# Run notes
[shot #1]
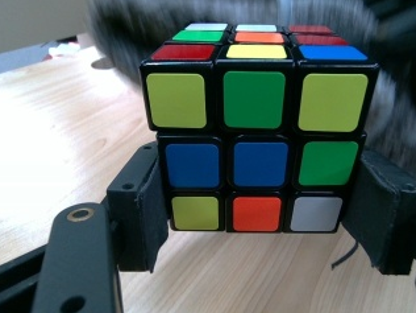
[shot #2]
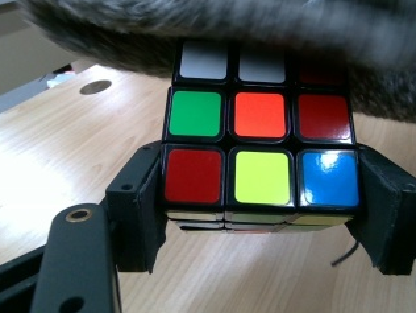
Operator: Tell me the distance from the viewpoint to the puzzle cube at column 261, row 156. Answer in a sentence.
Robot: The camera is 3.4in from the puzzle cube at column 261, row 156.
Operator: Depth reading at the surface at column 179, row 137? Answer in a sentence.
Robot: It's 3.5in away.
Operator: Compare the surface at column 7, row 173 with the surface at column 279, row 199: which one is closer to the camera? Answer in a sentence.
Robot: The surface at column 279, row 199 is nearer.
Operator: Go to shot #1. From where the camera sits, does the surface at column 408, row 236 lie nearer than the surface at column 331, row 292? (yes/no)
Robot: yes
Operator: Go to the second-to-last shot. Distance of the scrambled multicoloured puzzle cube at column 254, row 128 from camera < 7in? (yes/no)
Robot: yes
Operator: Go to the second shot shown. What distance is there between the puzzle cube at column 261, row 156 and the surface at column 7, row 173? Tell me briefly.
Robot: Close to 12.4in.
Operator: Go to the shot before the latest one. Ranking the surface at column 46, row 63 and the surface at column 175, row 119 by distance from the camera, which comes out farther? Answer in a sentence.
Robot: The surface at column 46, row 63 is the farther one.
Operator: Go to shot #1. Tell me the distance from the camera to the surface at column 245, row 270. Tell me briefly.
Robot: 7.3in or so.
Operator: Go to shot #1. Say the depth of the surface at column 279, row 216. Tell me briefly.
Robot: Roughly 3.4in.
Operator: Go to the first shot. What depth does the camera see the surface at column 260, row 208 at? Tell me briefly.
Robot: Looks like 3.4in.
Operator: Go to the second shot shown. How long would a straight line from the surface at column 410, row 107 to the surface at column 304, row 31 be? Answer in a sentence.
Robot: I'd say 2.4in.
